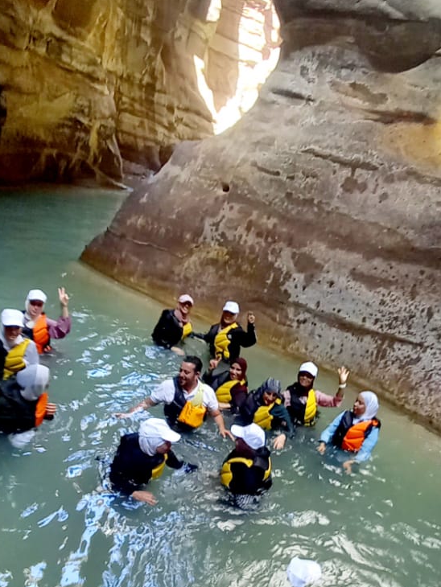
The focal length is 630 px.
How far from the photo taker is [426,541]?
18.0 ft

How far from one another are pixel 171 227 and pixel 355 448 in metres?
5.80

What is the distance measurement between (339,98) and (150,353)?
17.5ft

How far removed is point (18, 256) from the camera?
472 inches

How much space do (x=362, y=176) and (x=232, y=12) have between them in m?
24.1

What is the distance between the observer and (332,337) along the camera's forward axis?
908 centimetres

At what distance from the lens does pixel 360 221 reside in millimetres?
9467

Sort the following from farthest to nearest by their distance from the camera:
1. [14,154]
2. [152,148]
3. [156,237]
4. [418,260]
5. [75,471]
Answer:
1. [152,148]
2. [14,154]
3. [156,237]
4. [418,260]
5. [75,471]

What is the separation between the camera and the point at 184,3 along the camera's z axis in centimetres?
2287

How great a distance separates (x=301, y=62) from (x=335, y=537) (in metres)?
8.62

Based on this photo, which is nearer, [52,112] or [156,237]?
[156,237]

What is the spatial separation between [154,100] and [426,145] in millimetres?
14790

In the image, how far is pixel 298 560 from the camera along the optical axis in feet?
14.2

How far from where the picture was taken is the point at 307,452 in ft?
22.3

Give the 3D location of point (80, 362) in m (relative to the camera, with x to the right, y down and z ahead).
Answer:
(-1.77, 0.92, 8.16)

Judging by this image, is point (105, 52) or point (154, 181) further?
point (105, 52)

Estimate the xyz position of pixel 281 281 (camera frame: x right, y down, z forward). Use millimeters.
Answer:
(961, -155, 9756)

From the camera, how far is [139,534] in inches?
201

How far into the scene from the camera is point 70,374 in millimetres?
7765

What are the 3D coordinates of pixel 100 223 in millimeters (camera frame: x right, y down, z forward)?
(-2937, -1669, 16316)

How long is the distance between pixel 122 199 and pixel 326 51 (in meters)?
10.5

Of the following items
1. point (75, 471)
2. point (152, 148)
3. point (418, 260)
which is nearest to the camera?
point (75, 471)

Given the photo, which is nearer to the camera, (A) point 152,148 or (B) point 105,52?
(B) point 105,52
